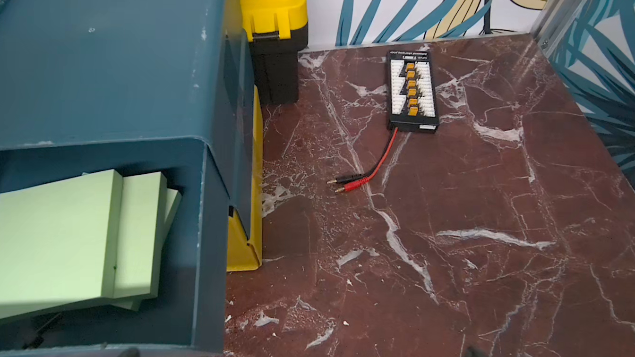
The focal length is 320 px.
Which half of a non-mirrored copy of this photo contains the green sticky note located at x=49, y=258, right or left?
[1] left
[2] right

[1]

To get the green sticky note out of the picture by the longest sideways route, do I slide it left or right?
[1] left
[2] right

[2]

